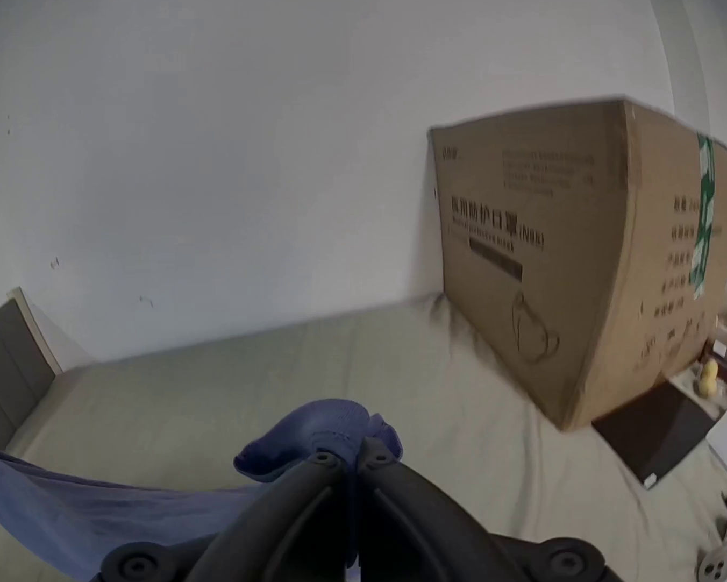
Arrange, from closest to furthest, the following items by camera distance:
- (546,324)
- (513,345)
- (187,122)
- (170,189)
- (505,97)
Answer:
(546,324)
(513,345)
(187,122)
(170,189)
(505,97)

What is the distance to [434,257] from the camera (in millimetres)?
920

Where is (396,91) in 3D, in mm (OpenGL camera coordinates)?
(93, 536, -710)

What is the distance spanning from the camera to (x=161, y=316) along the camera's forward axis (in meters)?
0.82

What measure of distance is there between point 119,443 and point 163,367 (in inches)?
11.81

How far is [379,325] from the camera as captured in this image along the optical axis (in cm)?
80.9

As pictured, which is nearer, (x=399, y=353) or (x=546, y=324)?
(x=546, y=324)

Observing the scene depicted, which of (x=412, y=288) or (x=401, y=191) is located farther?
(x=412, y=288)

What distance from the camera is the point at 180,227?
2.438ft

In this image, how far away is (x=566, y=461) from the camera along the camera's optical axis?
35.1 cm

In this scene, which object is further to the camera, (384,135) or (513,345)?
(384,135)

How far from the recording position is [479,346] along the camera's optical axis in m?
0.66

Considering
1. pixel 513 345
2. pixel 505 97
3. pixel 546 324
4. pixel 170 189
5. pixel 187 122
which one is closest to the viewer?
pixel 546 324

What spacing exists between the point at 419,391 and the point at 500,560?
0.54 m

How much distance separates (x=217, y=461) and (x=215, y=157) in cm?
71.1

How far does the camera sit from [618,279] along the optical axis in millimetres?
290

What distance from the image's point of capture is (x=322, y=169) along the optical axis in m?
0.76

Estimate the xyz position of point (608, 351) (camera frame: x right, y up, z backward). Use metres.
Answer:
(0.344, -0.077, -0.335)

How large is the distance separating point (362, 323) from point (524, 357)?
43.6 centimetres

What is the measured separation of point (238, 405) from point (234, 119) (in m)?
0.70

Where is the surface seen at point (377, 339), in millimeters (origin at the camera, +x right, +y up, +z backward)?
(34, -120, -746)

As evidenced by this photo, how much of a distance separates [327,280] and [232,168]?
0.41m

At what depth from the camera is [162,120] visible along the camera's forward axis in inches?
24.46
